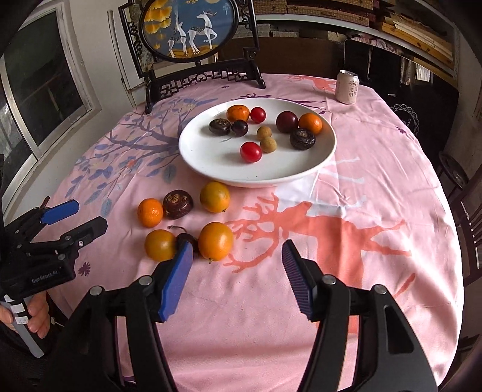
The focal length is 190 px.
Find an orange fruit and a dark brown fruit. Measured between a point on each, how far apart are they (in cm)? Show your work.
Orange fruit: at (215, 240), depth ≈ 17.8 cm
Dark brown fruit: at (178, 203), depth ≈ 22.5 cm
Offset across the image ≈ 6.4 cm
Depth offset = 22.5 - 17.8 = 4.7 cm
Total distance = sqrt(offset across the image^2 + depth offset^2) = sqrt(6.4^2 + 4.7^2) = 7.9 cm
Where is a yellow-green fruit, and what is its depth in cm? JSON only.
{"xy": [214, 197], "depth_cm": 21.2}
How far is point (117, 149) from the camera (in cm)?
38.9
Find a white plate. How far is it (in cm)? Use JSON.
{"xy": [205, 159], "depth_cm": 28.6}
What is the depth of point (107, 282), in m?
0.176
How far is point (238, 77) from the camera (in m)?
0.538
